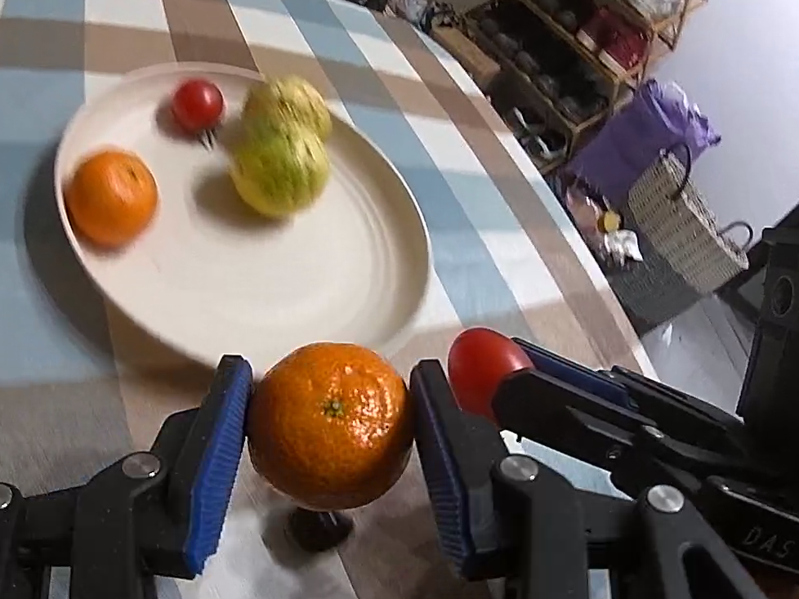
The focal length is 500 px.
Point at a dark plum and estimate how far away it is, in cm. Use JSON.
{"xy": [316, 529], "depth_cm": 16.2}
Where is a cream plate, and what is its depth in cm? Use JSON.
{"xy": [261, 276], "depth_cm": 24.4}
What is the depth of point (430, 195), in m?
0.366
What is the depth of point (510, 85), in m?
1.666
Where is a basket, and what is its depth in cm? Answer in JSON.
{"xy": [683, 226], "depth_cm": 92.9}
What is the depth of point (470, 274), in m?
0.330
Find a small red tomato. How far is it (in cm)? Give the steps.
Pixel: (195, 102)
Opposite edges: (185, 137), (207, 79)
Size in pixels = √((207 − 185)² + (137 − 79)²) = 62 px
Actual size ≈ 3.5 cm
Depth = focal length × actual size / size in pixels = 500 × 3.5 / 62 = 28.2 cm
